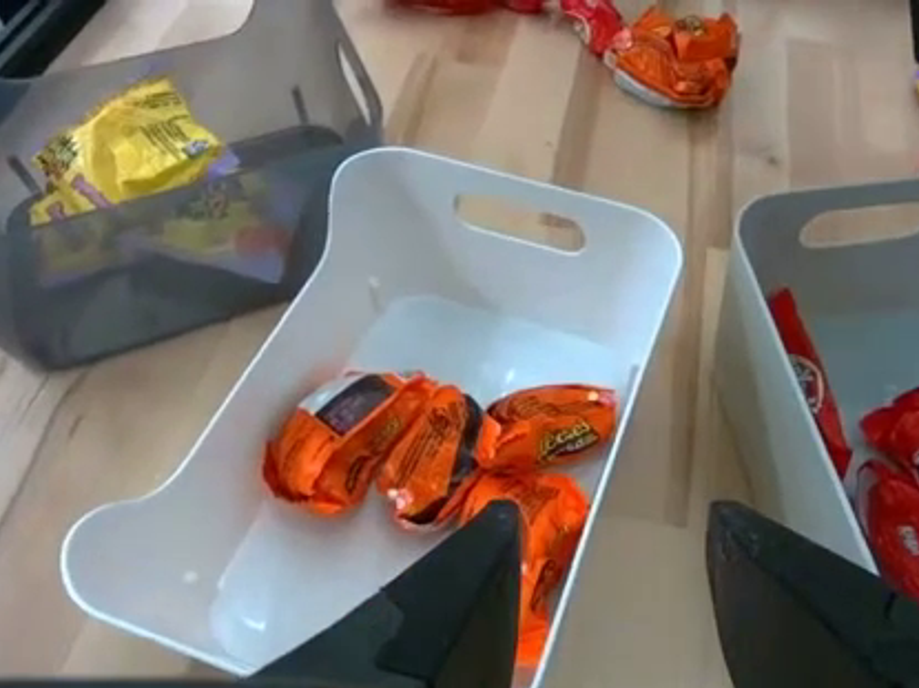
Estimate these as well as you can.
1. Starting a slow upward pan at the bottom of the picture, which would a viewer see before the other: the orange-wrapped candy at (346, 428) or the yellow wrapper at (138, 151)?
the orange-wrapped candy
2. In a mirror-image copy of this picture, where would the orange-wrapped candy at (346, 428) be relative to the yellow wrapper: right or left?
left
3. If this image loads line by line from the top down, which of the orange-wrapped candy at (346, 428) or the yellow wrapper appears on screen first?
the yellow wrapper
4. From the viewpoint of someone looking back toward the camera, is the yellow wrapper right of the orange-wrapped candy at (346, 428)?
yes
